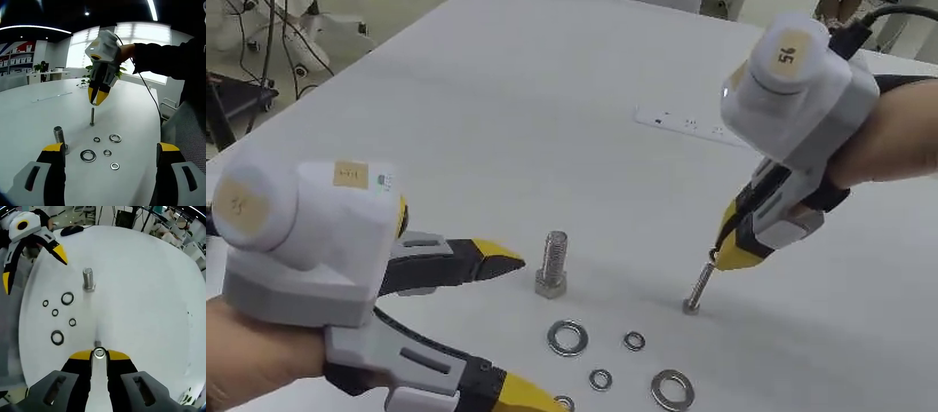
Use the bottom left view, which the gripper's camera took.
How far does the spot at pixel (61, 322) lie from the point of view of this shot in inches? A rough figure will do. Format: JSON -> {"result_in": 8}
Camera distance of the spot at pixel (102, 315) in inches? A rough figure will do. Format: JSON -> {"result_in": 8}
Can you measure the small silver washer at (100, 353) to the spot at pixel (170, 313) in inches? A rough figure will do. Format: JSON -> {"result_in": 10}
